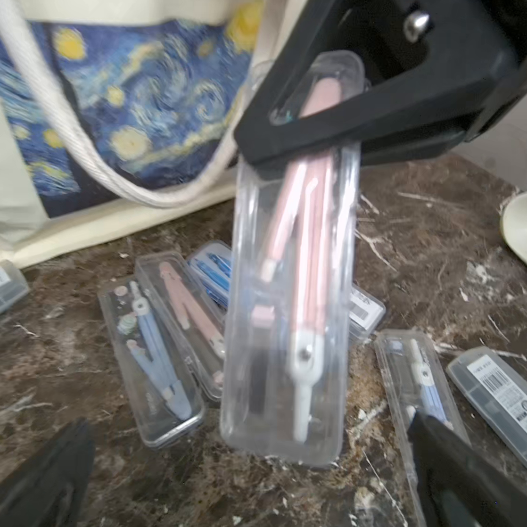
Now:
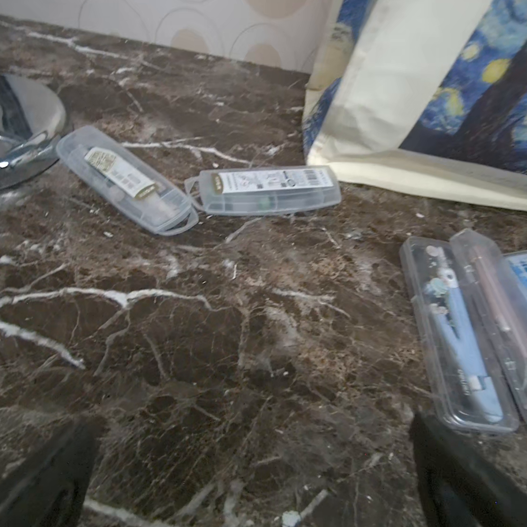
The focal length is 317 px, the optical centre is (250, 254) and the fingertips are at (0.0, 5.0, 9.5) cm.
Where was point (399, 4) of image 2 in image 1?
out of view
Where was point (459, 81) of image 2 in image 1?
[37, 155]
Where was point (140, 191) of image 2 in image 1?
out of view
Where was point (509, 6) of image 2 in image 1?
[14, 92]
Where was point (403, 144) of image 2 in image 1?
[50, 214]
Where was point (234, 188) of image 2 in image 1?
out of view
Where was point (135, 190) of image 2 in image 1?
out of view
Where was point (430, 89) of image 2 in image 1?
[20, 169]
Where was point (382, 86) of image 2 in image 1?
out of view
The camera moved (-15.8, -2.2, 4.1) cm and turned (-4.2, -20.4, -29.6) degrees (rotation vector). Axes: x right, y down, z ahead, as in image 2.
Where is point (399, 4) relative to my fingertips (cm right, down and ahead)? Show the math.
Same point in image 1: out of view, so can't triangulate
Estimated depth ≈ 19.7 cm
Right of the camera ≈ 9.3 cm
Down from the camera ≈ -14.6 cm
Offset = (right, down, depth) − fingertips = (9.3, -14.6, 19.7) − (0.0, 5.0, 9.5) = (9.3, -19.6, 10.2) cm
Between the fingers? no
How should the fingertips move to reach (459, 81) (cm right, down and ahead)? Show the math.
Same point in image 1: (37, 155)
Lens distortion: small
Without the rotation = (37, 155) rotated by (4.2, 20.4, 29.6) degrees = (237, 86)
Disparity in x = 237 − 459 = -222 px
Pixels from centre = 237 − 250 = -13 px
Depth = (focal length × move right − pixels from centre × move ahead) / disparity = (317 × (-15.8) − (-13) × 4.1) / (-222) = (-5008.6 − (-53.3)) / (-222) = -4955.3 / (-222) = 22.3 cm
Right of the camera ≈ 14.7 cm
Down from the camera ≈ -11.5 cm
Offset = (right, down, depth) − fingertips = (14.7, -11.5, 22.3) − (0.0, 5.0, 9.5) = (14.7, -16.5, 12.8) cm
Between the fingers? no
